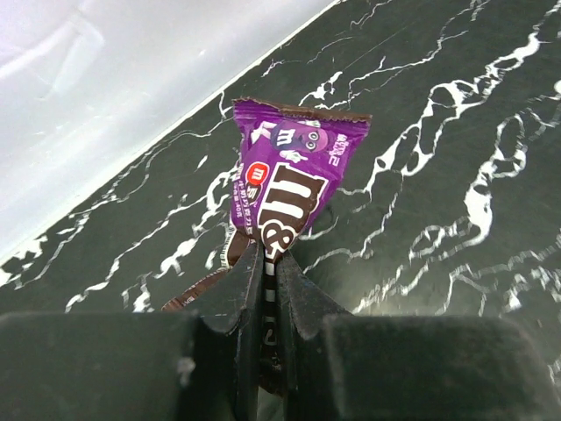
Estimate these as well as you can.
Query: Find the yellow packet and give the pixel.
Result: I can't answer that: there isn't a yellow packet in the photo.
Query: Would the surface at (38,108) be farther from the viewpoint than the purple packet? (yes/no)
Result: Yes.
